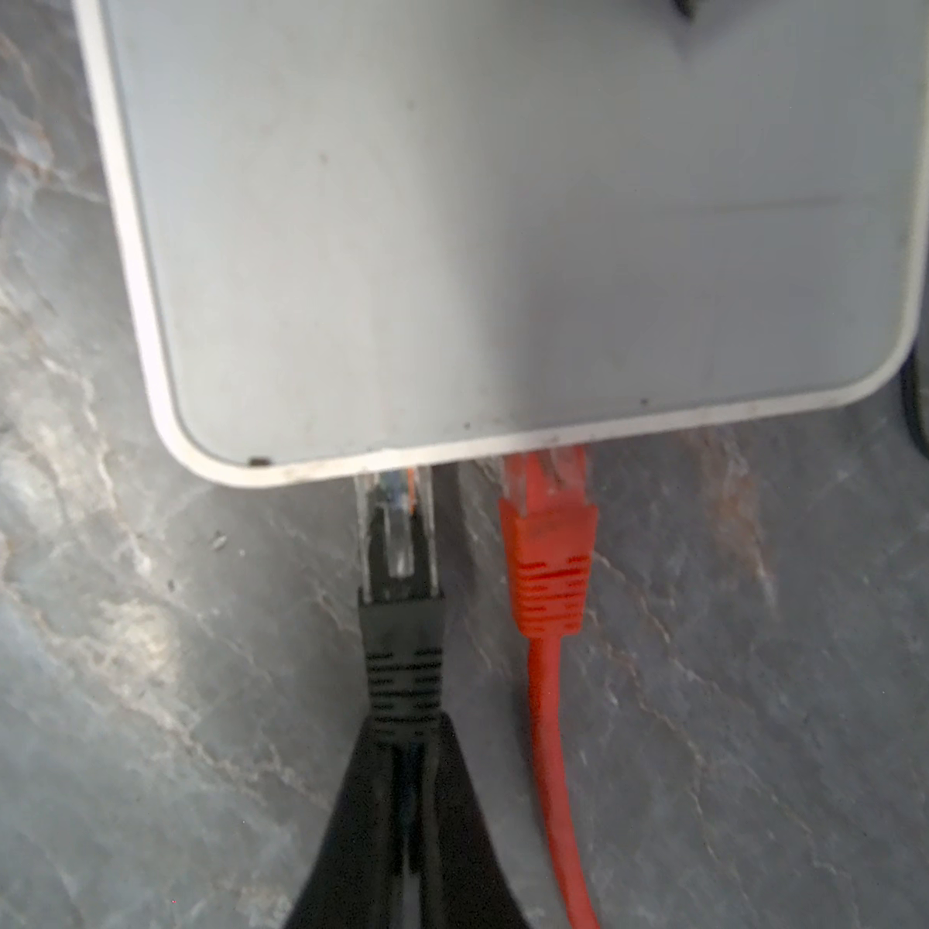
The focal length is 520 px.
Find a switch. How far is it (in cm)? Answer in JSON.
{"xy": [519, 241], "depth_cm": 7.1}
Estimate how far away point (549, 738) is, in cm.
10.1
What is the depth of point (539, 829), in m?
0.110
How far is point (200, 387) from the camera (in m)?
0.067
